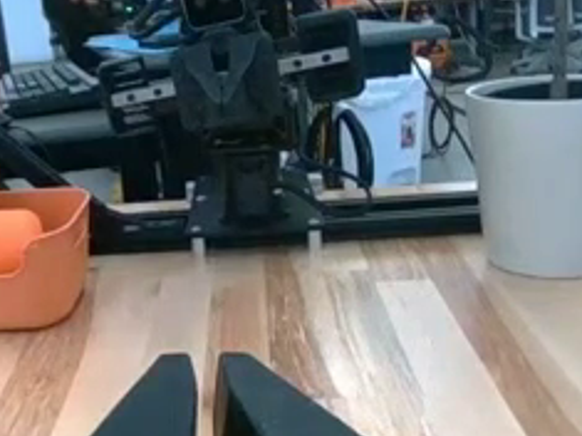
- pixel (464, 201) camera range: 82.4 centimetres
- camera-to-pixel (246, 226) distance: 75.8 centimetres
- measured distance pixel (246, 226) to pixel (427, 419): 32.6 centimetres
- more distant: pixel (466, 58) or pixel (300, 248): pixel (466, 58)
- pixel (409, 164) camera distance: 396.4 centimetres
